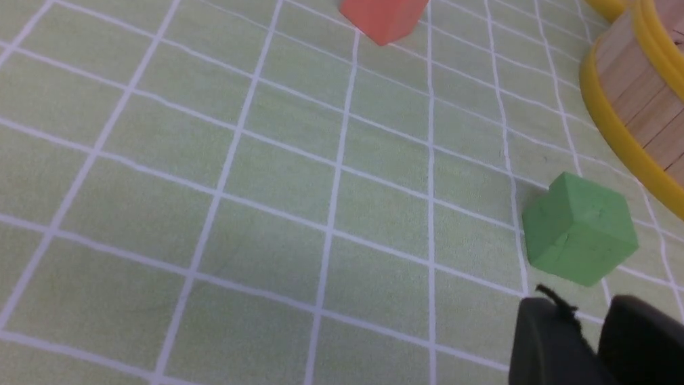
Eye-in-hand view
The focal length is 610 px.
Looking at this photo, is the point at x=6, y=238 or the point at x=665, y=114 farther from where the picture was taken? The point at x=665, y=114
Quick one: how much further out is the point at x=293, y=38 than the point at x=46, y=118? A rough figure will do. Approx. 4 inches
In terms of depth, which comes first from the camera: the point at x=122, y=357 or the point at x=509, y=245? The point at x=122, y=357
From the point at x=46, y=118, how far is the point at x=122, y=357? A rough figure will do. Approx. 4 inches
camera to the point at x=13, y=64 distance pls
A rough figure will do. Approx. 10 inches
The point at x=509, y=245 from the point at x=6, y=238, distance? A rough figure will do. Approx. 8 inches
